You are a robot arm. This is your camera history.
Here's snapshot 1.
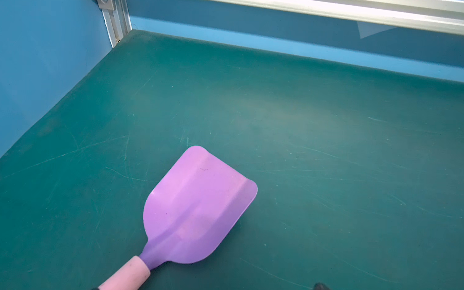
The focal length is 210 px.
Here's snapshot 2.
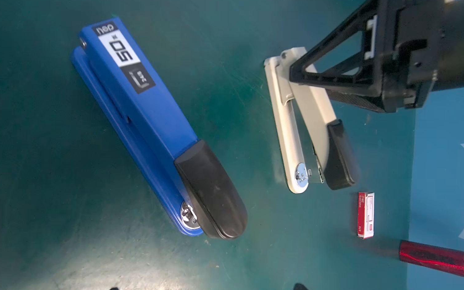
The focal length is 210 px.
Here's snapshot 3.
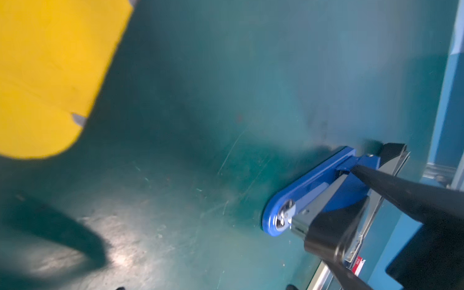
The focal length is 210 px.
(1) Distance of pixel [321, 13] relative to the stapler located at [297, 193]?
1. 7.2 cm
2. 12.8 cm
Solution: 2
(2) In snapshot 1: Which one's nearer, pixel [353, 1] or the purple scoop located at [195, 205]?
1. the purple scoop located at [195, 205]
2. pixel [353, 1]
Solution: 1
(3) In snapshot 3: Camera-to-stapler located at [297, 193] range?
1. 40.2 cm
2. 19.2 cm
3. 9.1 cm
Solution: 2
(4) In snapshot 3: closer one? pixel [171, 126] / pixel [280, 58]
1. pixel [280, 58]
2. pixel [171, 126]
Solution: 2
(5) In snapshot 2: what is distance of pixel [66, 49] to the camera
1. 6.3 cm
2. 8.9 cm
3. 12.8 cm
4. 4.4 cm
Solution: 3
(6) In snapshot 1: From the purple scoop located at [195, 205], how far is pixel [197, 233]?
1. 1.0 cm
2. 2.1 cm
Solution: 2
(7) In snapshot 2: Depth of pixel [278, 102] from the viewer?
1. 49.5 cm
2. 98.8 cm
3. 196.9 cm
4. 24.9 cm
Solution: 4
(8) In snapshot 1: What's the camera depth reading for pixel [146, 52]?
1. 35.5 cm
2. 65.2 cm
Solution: 1
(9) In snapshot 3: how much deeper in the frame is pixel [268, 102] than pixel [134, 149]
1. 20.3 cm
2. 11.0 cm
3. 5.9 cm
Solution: 3
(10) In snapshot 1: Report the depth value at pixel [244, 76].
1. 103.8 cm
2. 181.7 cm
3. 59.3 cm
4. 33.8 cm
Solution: 4
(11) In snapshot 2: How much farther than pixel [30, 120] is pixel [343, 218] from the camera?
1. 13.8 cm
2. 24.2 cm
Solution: 2
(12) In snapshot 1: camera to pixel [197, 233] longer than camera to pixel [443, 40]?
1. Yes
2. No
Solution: 2
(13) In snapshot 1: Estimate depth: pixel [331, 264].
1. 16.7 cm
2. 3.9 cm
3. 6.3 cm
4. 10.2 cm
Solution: 1
